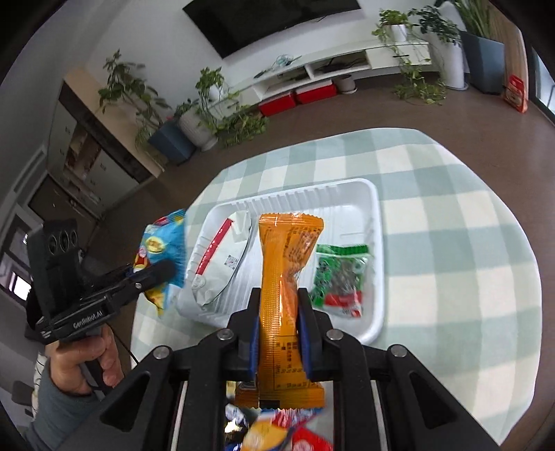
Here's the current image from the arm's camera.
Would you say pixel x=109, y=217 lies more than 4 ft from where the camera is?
yes
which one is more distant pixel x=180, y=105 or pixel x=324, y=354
pixel x=180, y=105
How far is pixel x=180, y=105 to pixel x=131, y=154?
about 3.9 ft
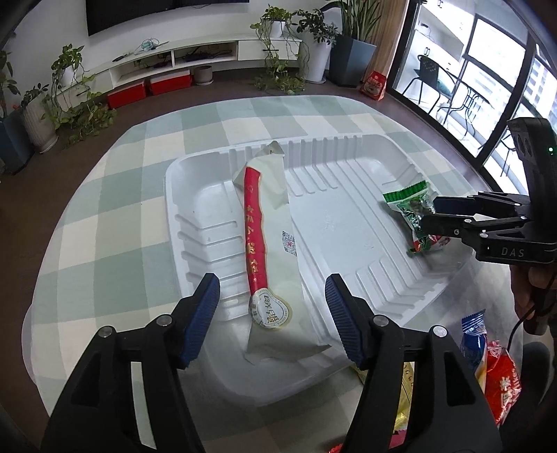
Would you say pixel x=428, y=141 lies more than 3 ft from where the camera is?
yes
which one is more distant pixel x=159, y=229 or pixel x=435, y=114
pixel x=435, y=114
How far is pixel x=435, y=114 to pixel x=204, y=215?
about 9.9 ft
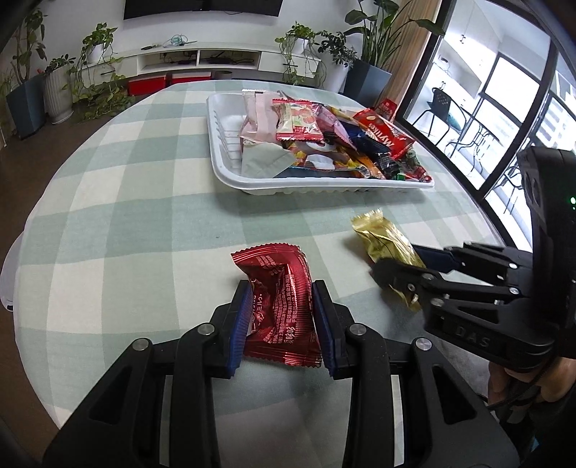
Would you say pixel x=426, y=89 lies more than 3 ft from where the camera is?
yes
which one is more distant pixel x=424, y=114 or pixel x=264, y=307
pixel x=424, y=114
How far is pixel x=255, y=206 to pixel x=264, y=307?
about 0.3 ft
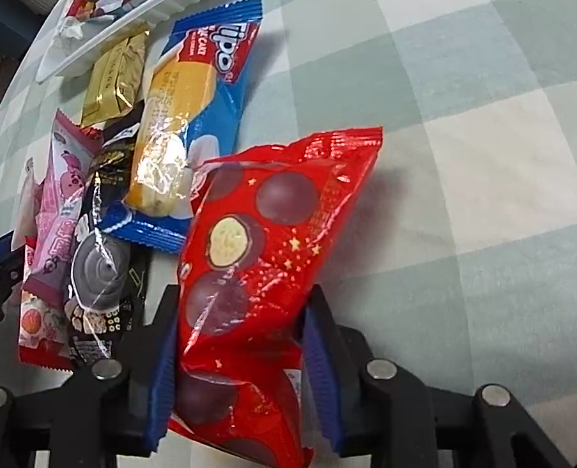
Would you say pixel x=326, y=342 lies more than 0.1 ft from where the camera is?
yes
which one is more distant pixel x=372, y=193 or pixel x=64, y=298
pixel x=64, y=298
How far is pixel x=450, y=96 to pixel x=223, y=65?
about 0.3 ft
